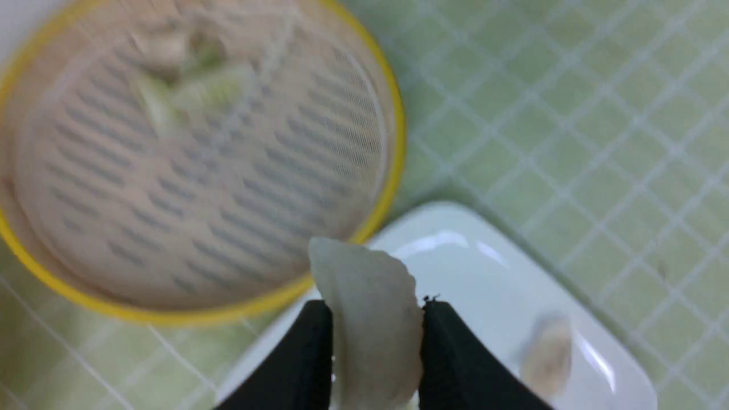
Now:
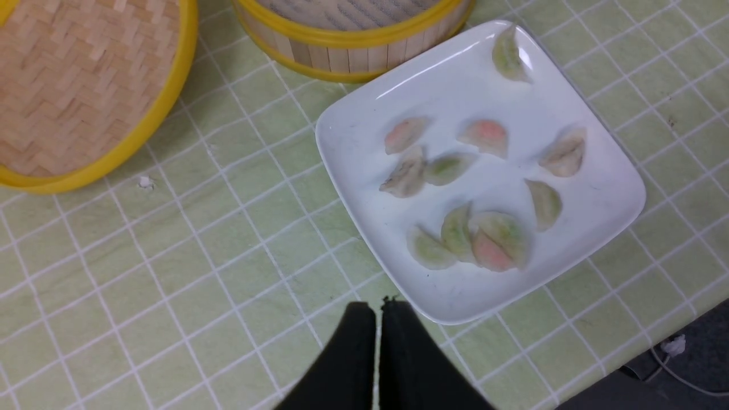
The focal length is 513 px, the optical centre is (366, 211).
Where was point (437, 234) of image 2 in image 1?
out of view
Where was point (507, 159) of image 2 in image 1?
hidden
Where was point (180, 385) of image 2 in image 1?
out of view
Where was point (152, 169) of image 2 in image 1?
out of view
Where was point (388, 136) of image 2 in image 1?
hidden
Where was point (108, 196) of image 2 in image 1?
out of view
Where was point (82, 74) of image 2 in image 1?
out of view
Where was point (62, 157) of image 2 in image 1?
out of view
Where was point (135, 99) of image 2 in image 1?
out of view
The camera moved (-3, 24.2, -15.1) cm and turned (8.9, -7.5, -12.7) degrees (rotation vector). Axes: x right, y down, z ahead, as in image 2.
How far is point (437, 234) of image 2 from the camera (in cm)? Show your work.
Match in image 1: out of view, so can't triangulate
Depth: about 45.6 cm
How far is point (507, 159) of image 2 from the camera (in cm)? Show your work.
Match in image 1: hidden, so can't triangulate
Depth: about 47.5 cm
